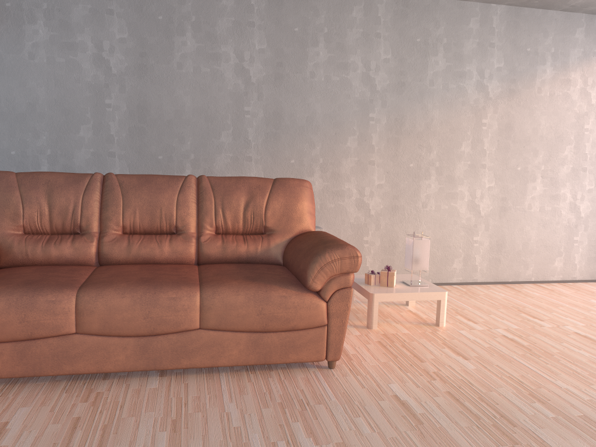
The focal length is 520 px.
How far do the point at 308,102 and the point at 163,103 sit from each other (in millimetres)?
1150

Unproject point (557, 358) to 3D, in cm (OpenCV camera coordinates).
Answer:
(148, 77, 294)

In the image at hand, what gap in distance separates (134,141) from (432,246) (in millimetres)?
2675

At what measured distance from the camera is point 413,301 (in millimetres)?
3937

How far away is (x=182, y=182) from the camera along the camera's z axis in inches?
125

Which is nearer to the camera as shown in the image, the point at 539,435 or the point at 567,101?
the point at 539,435

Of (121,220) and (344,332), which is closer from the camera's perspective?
(344,332)

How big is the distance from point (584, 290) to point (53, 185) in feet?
14.4

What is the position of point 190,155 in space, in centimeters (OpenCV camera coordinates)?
(-85, -54, 407)

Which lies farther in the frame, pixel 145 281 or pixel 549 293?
pixel 549 293

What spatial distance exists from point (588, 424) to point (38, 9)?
422 cm

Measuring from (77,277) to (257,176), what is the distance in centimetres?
190

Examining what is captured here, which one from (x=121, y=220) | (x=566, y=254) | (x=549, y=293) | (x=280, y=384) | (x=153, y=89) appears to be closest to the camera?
(x=280, y=384)

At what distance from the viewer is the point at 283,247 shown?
10.5 feet

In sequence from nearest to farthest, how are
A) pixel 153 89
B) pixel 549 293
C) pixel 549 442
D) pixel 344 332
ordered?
1. pixel 549 442
2. pixel 344 332
3. pixel 153 89
4. pixel 549 293

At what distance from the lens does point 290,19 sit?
4.11m

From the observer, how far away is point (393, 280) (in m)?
3.50

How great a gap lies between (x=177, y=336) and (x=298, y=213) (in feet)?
3.76

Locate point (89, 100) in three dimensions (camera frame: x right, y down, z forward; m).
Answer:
(-1.56, -0.92, 3.87)

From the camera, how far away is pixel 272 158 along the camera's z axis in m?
4.21

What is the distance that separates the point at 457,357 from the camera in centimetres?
291

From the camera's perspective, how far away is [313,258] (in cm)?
260

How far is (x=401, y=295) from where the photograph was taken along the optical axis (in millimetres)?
3366
